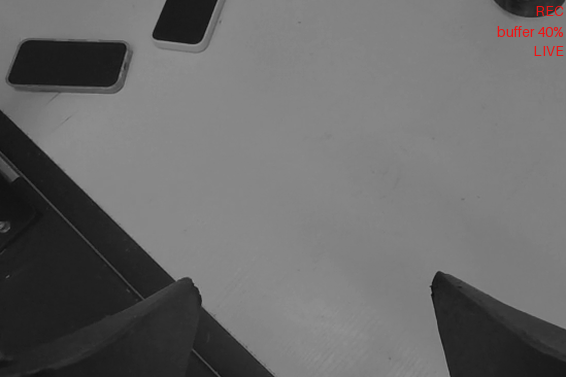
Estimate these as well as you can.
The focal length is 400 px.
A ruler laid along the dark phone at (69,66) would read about 152 mm.
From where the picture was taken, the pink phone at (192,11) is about 517 mm away.
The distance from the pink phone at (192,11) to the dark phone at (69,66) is 169 mm.
